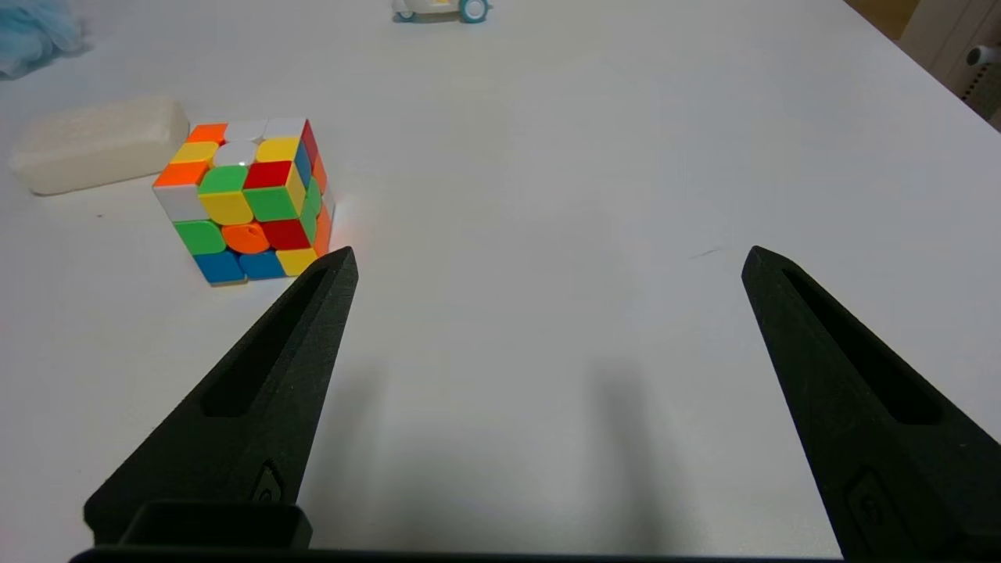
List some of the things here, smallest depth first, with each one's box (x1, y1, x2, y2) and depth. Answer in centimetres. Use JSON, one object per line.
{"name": "colorful rubik's cube", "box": [153, 119, 333, 285], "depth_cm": 21.9}
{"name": "white soap bar", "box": [9, 95, 188, 195], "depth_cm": 30.1}

